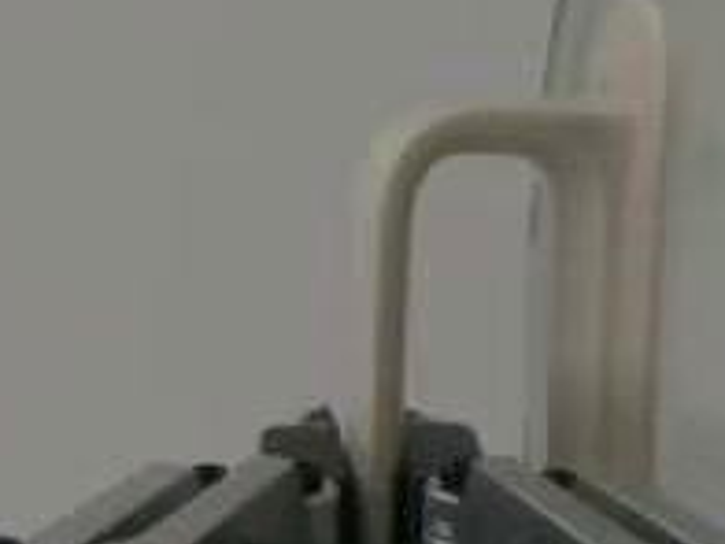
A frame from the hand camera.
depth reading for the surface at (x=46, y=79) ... 0.57 metres.
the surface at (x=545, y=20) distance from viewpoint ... 0.57 metres.
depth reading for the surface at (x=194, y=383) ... 0.57 metres.
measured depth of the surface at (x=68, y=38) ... 0.57 metres.
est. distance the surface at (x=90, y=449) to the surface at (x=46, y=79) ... 0.18 metres.
